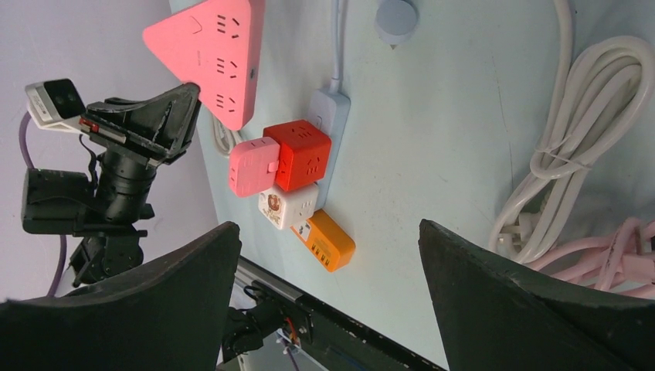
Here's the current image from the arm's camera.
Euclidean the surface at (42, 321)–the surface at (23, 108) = 0.791 meters
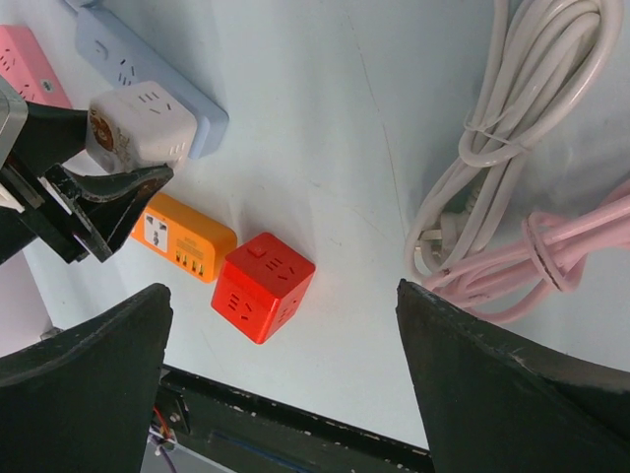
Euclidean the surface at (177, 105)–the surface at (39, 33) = 0.255 meters
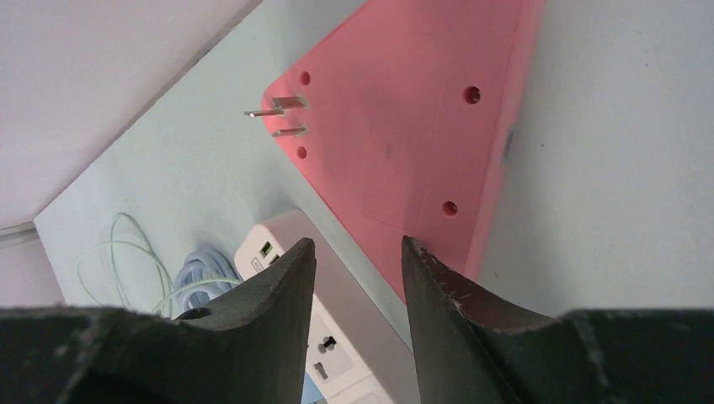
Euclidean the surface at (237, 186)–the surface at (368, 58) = 0.155 meters
